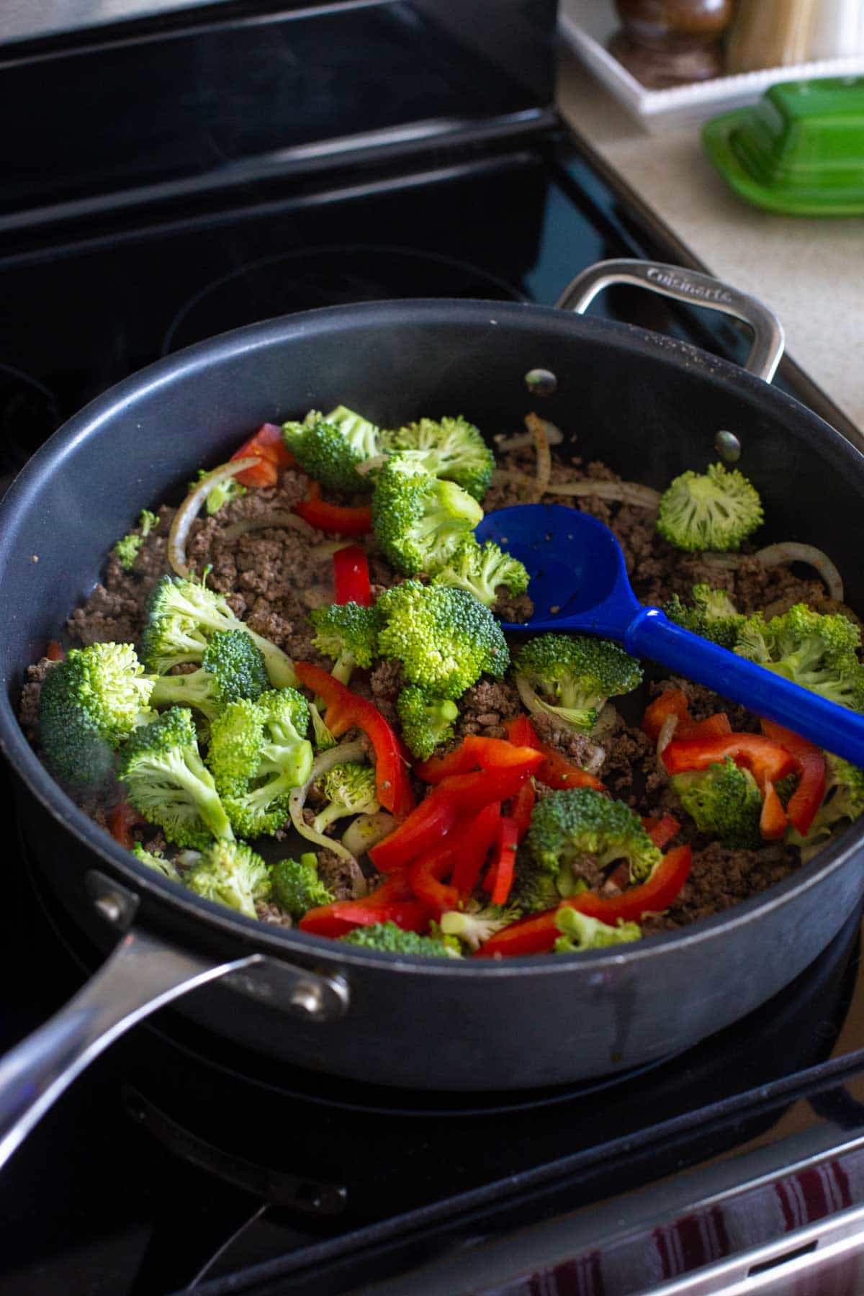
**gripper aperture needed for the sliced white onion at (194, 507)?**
0.7 centimetres or so.

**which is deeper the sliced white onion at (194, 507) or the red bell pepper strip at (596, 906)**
The sliced white onion lies farther out.

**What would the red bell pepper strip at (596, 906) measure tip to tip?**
It comes to about 7.6 centimetres.

